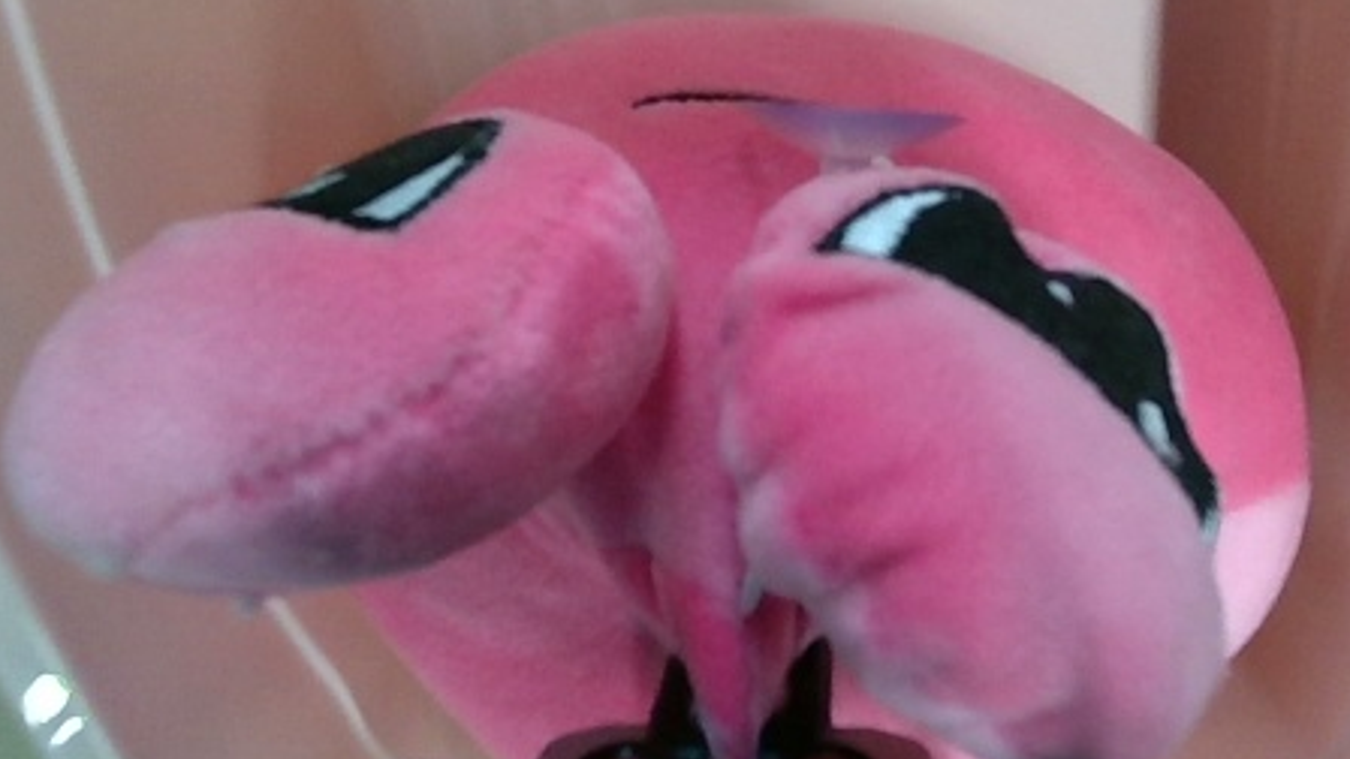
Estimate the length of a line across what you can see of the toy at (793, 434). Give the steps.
True size ≈ 9.2 cm
Edges: (296, 190), (1231, 650)
Size in the image = √((1231 - 296)² + (650 - 190)²) = 1042 px
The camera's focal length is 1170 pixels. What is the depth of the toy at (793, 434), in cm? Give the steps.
Distance from the camera = focal length · true size / size in the image = 1170 · 9.2 / 1042 = 10.3 cm
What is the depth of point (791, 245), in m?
0.109
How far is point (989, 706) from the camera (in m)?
0.094
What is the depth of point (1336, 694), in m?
0.236
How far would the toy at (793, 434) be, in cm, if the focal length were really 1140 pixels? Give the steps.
Distance from the camera = focal length · true size / size in the image = 1140 · 9.2 / 1042 = 10.1 cm
